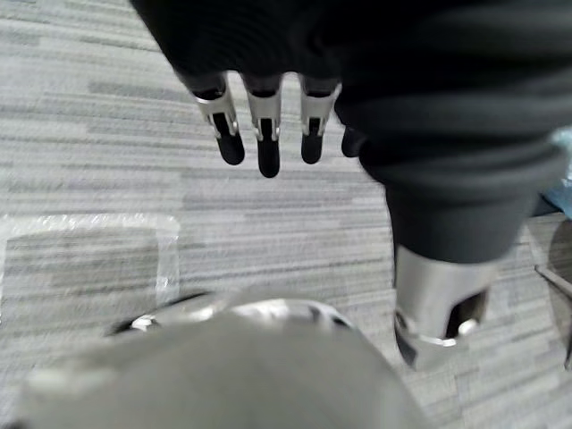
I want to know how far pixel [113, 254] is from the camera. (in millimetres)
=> 513 millimetres
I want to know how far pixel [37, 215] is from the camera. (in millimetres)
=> 486 millimetres
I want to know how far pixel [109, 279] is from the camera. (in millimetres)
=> 501 millimetres
